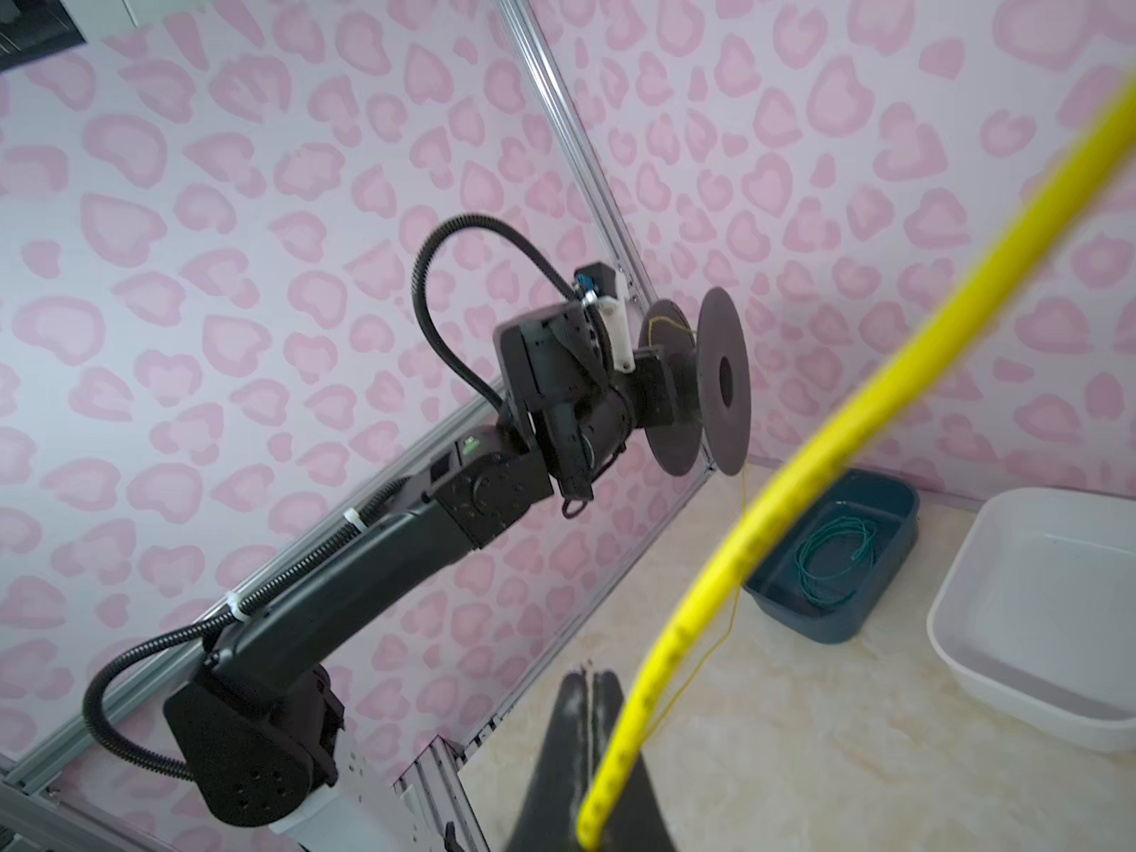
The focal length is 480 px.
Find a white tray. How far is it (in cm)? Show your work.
Pixel: (1066, 598)
Endpoints: (1033, 725), (1091, 494)
Size in the image = √((1091 − 1033)² + (725 − 494)²) = 238 px
True size ≈ 24.6 cm
Distance = focal length × true size / size in the image = 480 × 24.6 / 238 = 49.6 cm
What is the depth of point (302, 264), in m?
0.637
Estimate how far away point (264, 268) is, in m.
0.617
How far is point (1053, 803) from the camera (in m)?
0.402
